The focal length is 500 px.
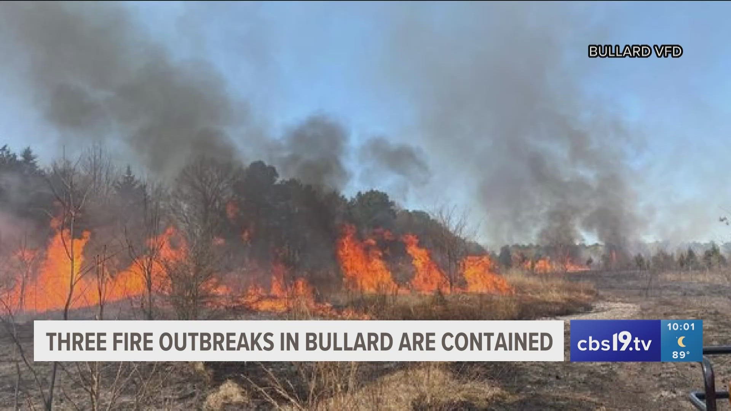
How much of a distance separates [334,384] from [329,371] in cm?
34

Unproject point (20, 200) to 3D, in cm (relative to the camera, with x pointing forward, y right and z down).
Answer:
(1234, -850, -13)

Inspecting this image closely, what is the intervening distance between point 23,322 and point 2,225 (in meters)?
3.97

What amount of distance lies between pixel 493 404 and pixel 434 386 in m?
0.87

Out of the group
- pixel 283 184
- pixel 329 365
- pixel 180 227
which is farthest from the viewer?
pixel 283 184

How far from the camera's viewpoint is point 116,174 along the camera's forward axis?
441 inches

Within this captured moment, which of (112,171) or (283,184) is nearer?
(112,171)

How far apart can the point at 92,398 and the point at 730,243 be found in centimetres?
1292

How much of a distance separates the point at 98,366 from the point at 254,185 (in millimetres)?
21065

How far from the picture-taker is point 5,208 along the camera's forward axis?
11.2m

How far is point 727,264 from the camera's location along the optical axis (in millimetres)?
13039

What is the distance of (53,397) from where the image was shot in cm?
635

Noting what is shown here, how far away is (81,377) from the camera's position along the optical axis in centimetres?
391

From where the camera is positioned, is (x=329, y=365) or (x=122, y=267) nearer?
(x=329, y=365)

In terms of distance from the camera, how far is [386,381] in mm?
6812

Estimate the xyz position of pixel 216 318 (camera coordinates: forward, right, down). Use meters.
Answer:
(9.58, -2.86, 2.17)

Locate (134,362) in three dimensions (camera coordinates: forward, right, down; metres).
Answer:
(6.31, -2.91, 1.97)

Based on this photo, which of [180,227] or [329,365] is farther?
[180,227]

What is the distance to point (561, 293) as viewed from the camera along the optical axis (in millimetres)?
19188

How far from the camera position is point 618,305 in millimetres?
16844

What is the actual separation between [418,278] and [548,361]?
13.0 meters

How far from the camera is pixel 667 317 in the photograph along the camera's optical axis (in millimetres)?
12680

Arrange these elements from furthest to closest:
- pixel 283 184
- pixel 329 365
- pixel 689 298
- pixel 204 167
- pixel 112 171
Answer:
pixel 283 184, pixel 204 167, pixel 689 298, pixel 112 171, pixel 329 365
